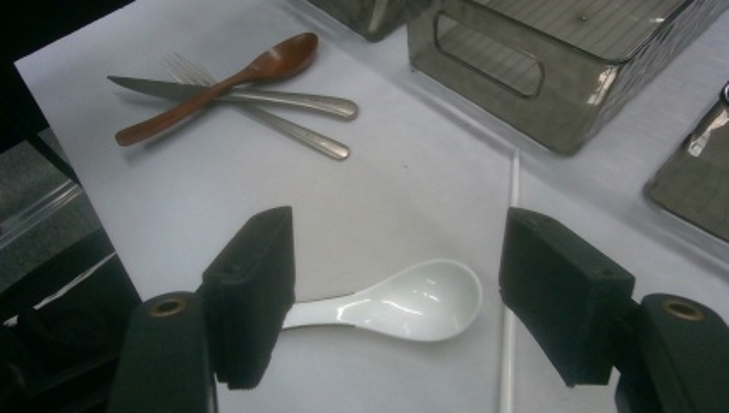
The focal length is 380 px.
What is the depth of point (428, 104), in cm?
28.5
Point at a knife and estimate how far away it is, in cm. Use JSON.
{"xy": [337, 107], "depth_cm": 29.1}
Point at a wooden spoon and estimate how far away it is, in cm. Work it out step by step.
Position in the image: (287, 57)
Edge pixels: (118, 143), (317, 44)
Apparent size = sqrt((317 - 118)^2 + (143 - 44)^2) = 222 px
Physical size ≈ 17.8 cm
Distance from the camera = focal length * physical size / apparent size = 380 * 17.8 / 222 = 30.5 cm
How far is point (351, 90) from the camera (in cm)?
30.6
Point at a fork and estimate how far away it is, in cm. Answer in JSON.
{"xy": [188, 73], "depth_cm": 34.3}
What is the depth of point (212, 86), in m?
0.309
